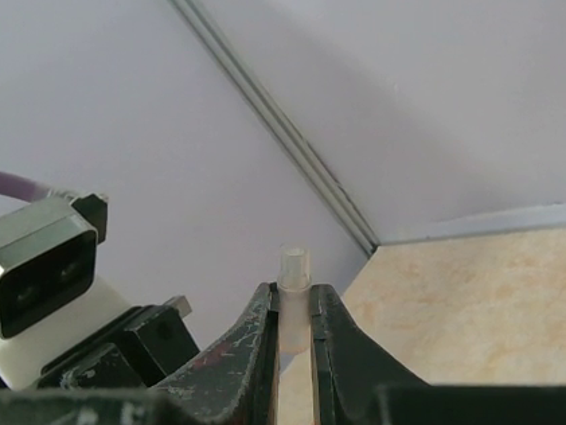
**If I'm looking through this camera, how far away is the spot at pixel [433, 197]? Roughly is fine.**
86 centimetres

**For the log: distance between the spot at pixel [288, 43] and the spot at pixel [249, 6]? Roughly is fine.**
9 centimetres

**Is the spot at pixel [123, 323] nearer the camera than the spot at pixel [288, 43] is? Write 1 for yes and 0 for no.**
1

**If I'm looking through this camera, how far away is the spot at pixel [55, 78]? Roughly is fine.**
79 centimetres

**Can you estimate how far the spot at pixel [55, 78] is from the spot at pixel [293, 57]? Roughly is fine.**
36 centimetres

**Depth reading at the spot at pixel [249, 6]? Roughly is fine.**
85 centimetres

